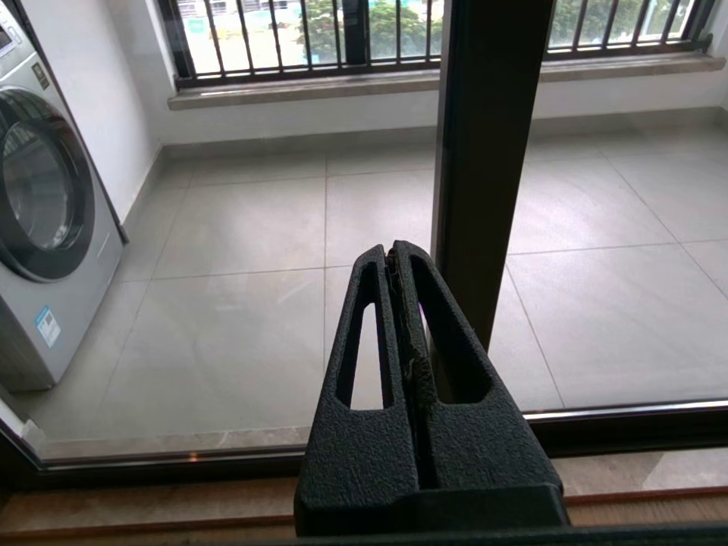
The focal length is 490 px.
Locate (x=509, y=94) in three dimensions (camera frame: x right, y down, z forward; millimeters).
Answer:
(164, -202, 556)

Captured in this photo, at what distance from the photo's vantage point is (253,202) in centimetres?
210.1

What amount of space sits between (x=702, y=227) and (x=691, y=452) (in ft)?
3.559

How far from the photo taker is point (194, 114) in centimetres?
236.7

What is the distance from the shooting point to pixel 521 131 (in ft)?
1.921

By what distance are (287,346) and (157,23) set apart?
1.625m

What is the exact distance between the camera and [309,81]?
2384 mm

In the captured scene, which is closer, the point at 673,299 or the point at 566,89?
the point at 673,299

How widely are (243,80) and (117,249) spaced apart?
1145 millimetres

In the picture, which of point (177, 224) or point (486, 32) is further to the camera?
point (177, 224)

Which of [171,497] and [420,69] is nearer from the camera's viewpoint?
[171,497]

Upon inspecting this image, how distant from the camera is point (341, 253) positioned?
188.1 centimetres

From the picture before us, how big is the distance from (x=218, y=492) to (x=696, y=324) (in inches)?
60.46

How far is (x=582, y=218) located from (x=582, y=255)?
0.226 meters

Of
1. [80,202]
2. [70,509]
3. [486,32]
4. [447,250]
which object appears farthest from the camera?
[80,202]

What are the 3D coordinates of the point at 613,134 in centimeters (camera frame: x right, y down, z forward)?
(117.2, -65.1, 231.8)

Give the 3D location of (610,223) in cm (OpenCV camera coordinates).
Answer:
(95.6, -19.3, 192.2)

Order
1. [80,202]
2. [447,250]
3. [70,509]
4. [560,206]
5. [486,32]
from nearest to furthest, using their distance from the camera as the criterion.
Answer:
1. [486,32]
2. [447,250]
3. [70,509]
4. [80,202]
5. [560,206]

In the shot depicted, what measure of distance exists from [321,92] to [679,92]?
5.528 ft

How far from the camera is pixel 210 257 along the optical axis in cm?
185.7

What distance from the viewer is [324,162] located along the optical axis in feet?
7.493

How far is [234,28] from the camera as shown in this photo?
230.4 centimetres

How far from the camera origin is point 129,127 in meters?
1.991
